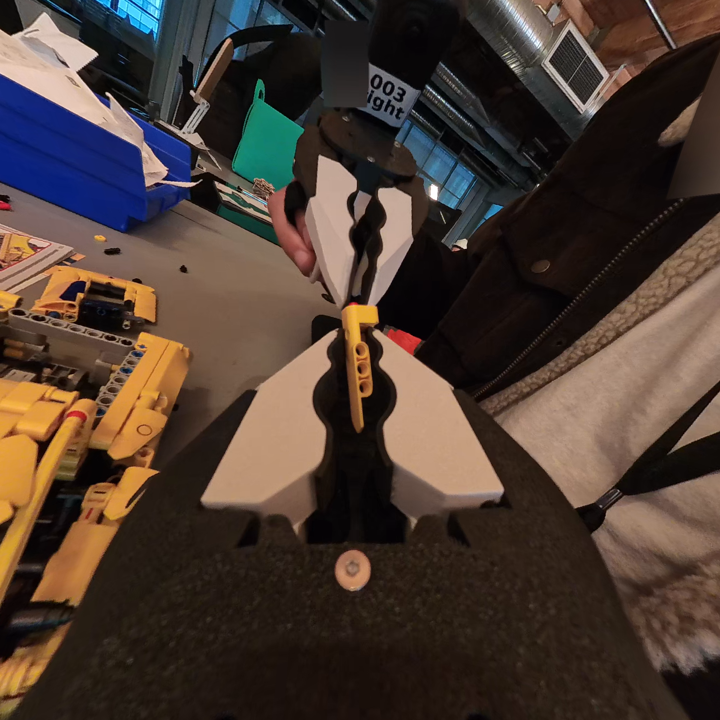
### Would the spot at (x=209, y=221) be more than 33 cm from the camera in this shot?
Yes.

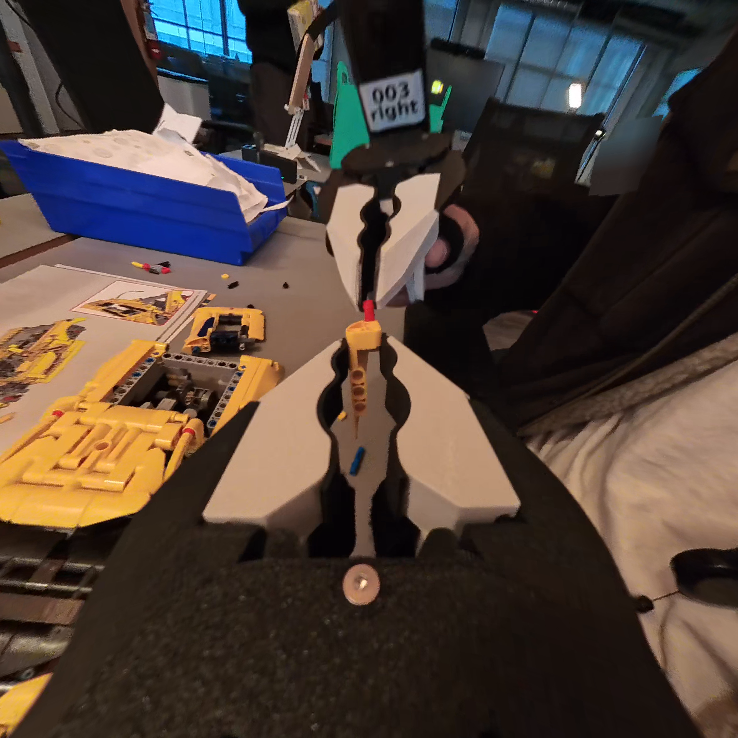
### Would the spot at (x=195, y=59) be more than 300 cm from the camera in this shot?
Yes.

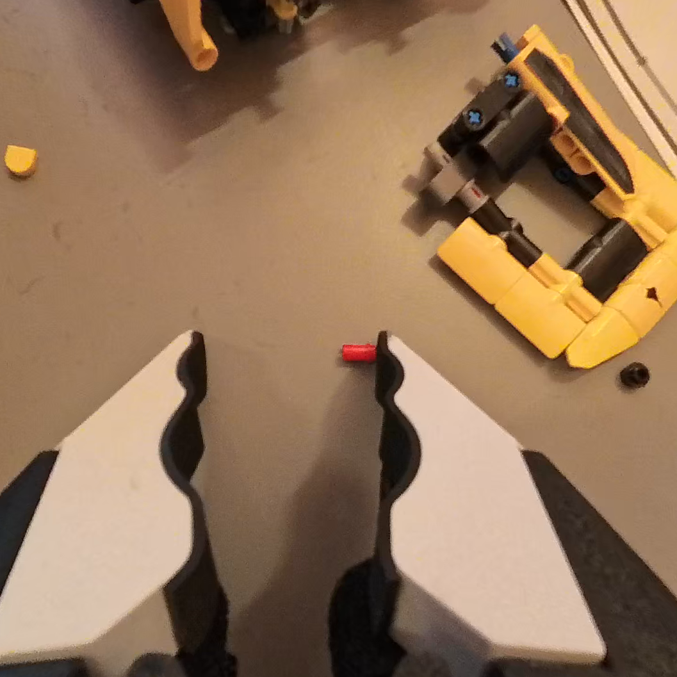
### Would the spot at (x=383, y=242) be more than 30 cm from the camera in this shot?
No.

